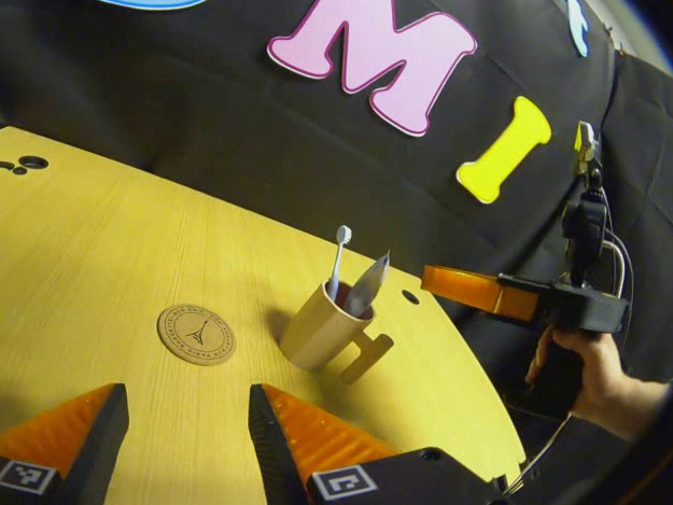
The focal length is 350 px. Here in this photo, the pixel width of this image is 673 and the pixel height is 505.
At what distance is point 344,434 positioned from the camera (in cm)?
11.3

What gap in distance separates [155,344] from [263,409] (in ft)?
0.727

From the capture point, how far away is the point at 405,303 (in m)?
0.804

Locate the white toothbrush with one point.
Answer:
(341,240)

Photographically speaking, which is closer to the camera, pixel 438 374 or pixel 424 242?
pixel 438 374

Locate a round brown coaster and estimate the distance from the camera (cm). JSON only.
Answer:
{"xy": [197, 334], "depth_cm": 34.0}

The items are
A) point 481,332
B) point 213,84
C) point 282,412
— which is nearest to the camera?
point 282,412

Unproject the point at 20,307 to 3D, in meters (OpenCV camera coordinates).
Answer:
(-0.272, 0.063, 0.208)

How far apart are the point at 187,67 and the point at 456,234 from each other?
0.754 metres

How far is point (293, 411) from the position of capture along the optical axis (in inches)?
4.98

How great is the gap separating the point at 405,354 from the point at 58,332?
54.1 cm

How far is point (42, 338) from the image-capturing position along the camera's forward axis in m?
0.205

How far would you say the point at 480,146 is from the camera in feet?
2.370

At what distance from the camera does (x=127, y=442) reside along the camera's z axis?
193 mm

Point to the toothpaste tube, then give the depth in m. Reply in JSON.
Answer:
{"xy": [368, 286], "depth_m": 0.383}

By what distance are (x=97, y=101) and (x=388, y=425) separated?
2.425ft

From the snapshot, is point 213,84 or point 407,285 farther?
point 407,285

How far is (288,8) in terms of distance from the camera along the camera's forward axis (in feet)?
1.419

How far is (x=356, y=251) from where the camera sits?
0.843 m

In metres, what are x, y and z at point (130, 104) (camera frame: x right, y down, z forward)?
(-0.332, -0.297, 0.465)

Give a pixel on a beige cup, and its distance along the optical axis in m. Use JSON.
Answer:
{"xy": [319, 334], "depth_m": 0.374}
